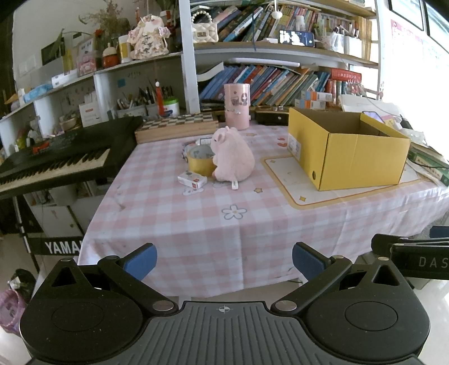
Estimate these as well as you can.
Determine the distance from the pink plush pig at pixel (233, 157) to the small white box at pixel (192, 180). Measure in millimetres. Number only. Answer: 91
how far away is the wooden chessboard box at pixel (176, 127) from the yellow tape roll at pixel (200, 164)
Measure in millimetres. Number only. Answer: 293
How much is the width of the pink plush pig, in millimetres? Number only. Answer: 80
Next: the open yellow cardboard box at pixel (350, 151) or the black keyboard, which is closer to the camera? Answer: open yellow cardboard box
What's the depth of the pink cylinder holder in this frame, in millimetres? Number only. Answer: 650
